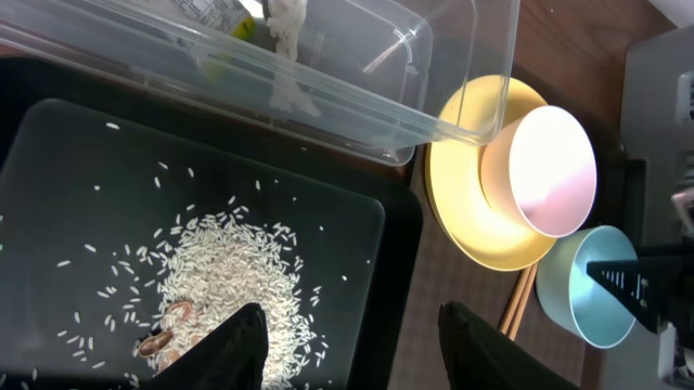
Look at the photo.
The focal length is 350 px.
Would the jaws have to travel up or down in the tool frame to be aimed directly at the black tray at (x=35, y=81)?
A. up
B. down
A
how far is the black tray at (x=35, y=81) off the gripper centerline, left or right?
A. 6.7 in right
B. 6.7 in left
B
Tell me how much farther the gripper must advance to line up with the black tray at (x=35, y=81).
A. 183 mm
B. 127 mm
B
